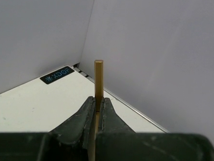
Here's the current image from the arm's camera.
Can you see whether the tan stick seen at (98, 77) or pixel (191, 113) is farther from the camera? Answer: Pixel (191, 113)
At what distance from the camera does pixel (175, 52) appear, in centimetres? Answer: 45.6 centimetres
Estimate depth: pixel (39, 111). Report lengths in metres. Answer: 0.431 metres
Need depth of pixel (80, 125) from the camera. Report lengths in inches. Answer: 3.5 inches
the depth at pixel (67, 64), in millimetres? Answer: 604 millimetres
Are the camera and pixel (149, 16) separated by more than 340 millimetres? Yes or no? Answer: Yes
